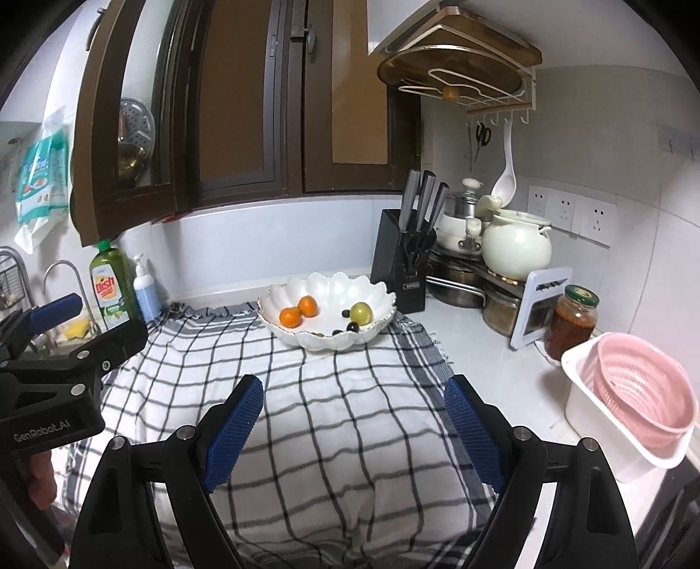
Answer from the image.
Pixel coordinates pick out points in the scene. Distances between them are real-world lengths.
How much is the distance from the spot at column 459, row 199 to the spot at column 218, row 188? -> 0.647 m.
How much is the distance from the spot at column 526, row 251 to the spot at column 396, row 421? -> 0.373 m.
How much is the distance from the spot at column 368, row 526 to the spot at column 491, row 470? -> 0.224 m.
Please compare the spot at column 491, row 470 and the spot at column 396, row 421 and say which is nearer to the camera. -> The spot at column 491, row 470.
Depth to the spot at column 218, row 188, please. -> 0.655 m.
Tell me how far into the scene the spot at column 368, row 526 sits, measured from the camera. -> 0.202 m.
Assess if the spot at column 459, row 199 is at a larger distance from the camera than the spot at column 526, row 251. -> Yep.
